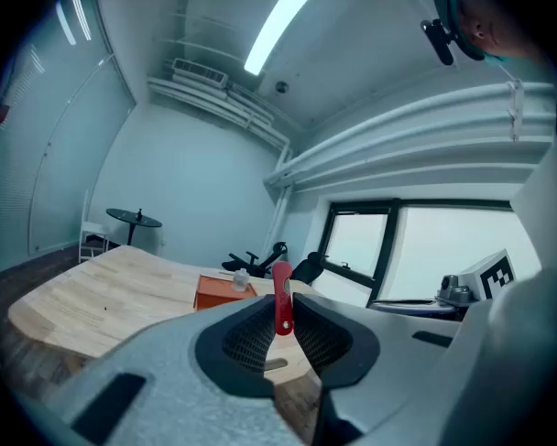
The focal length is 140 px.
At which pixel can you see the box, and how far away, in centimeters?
[223, 291], 47.4 centimeters

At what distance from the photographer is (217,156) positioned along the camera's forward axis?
2.133 metres

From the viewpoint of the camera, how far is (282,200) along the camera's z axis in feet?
7.600

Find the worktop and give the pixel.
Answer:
[102,299]

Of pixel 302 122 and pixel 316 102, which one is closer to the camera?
pixel 316 102

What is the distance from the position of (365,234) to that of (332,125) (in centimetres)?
185.5

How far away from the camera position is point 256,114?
1913 millimetres

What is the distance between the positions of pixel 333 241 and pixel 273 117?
7.356 ft

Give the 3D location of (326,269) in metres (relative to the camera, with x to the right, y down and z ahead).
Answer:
(0.634, 0.616, 1.717)

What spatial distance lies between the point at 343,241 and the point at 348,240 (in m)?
0.082

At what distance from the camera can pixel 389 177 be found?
1072mm

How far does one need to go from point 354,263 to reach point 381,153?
1.171 metres

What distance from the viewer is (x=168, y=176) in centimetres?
177.5

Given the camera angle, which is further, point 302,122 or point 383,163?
point 302,122

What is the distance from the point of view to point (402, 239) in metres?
1.064

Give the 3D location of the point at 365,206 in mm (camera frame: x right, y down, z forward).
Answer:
(1038, -200, 1486)

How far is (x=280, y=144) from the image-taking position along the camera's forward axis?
2.335 metres

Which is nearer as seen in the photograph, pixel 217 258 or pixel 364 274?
pixel 364 274

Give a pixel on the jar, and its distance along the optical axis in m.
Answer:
[240, 281], 0.525 m

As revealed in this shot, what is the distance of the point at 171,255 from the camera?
74.44 inches
